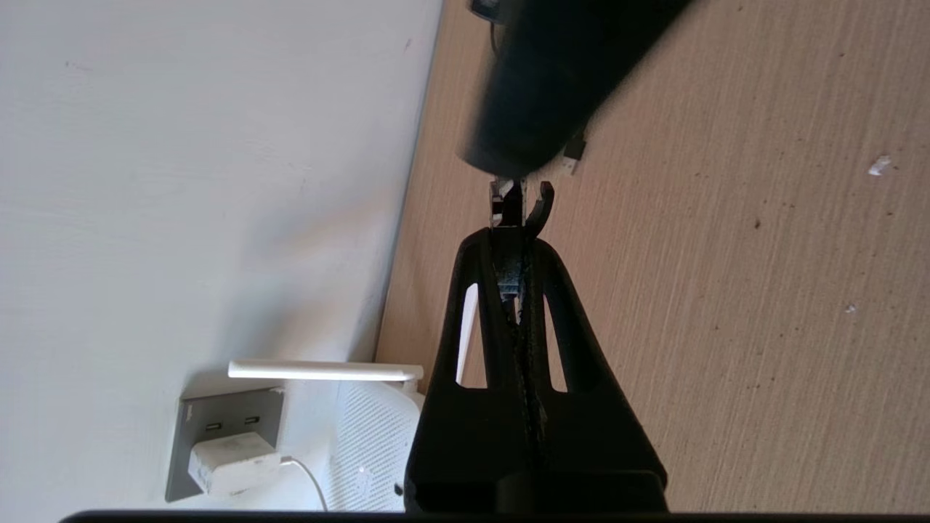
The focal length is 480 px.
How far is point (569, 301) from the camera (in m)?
0.10
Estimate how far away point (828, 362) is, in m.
0.27
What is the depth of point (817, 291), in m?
0.27
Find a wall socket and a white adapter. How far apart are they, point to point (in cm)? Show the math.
Wall socket: pixel (227, 415), depth ≈ 41.0 cm
White adapter: pixel (234, 463), depth ≈ 38.5 cm
Offset in the image plane ≈ 3.7 cm
Depth offset = 41.0 - 38.5 = 2.5 cm
Distance = sqrt(offset in the image plane^2 + depth offset^2) = sqrt(3.7^2 + 2.5^2) = 4.5 cm
